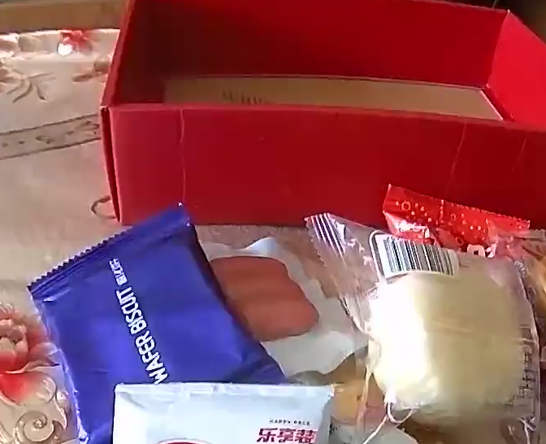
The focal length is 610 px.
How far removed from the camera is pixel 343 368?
0.229 m

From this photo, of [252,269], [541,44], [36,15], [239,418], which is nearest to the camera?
[239,418]

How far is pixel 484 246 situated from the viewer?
11.67 inches

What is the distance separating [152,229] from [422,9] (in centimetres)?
28.2

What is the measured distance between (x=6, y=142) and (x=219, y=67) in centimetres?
16.3

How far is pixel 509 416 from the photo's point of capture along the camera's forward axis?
19.9 cm

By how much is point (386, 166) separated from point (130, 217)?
0.421ft

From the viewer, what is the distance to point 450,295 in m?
0.203

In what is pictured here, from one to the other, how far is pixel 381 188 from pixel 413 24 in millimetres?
193

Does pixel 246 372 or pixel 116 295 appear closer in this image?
pixel 246 372

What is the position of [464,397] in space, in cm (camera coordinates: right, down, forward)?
(6.5, 5.5, 19.0)

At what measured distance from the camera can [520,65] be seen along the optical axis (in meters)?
0.414

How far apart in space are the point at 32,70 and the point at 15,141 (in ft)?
0.371

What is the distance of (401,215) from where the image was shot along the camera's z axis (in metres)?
0.296

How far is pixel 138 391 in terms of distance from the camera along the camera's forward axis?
0.635 ft

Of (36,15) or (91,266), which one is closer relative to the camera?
(91,266)

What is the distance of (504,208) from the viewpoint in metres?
0.314

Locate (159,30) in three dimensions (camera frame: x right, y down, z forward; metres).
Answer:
(-0.075, -0.138, 0.414)

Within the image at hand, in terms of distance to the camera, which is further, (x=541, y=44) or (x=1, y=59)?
(x=1, y=59)

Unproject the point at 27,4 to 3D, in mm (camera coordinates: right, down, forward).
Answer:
(-183, -178, 429)

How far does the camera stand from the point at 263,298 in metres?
0.245

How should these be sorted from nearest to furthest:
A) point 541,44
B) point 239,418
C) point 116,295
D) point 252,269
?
1. point 239,418
2. point 116,295
3. point 252,269
4. point 541,44

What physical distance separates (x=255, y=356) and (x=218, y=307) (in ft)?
0.089
